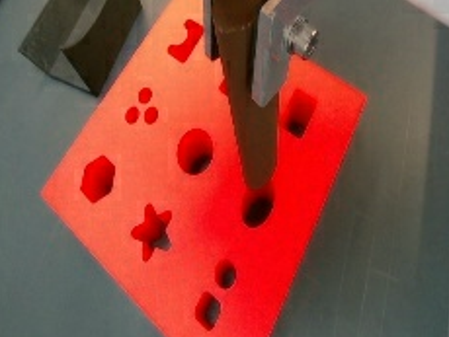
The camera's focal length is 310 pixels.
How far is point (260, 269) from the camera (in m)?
0.248
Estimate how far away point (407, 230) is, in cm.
29.0
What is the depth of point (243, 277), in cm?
24.7
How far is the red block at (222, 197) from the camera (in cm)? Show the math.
Physical size ≈ 22.7 cm
Opposite edges: (91, 120), (304, 245)
Apparent size = sqrt((304 - 91)^2 + (245 - 120)^2) = 247 px
Depth = focal length * physical size / apparent size = 310 * 22.7 / 247 = 28.5 cm
